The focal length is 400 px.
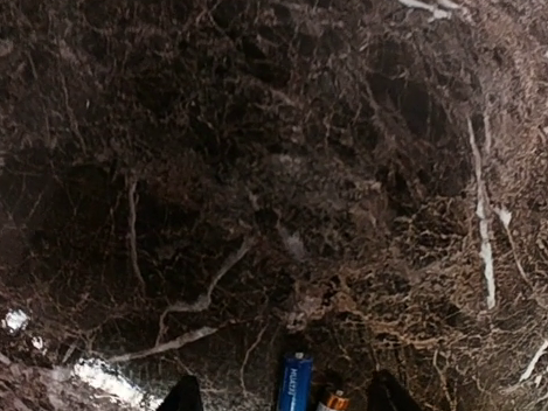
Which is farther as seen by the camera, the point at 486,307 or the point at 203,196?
the point at 486,307

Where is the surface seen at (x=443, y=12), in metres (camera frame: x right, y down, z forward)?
(0.075, -0.084, 0.151)

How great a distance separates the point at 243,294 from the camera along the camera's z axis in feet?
0.44

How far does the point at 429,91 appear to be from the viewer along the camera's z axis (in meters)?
0.15

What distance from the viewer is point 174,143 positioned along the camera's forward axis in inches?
5.08

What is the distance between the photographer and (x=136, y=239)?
0.13m

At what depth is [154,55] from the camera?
126mm

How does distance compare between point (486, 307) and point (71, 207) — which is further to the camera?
point (486, 307)

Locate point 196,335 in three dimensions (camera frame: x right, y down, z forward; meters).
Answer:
(-0.027, 0.045, 0.132)

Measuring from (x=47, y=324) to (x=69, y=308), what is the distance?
0.01m

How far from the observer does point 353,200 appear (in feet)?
0.47

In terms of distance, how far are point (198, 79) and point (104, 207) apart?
0.174ft

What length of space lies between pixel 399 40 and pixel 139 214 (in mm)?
118

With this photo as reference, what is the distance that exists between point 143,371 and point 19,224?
0.07m

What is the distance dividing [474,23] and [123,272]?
0.18 metres

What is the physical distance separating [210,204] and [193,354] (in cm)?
5.3

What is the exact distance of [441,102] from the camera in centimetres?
15.1

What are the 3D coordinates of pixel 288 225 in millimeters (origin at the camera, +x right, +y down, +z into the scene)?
(5, 7, 138)

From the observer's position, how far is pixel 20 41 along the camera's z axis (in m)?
0.12

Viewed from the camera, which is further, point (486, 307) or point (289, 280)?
point (486, 307)

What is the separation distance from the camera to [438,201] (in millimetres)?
151
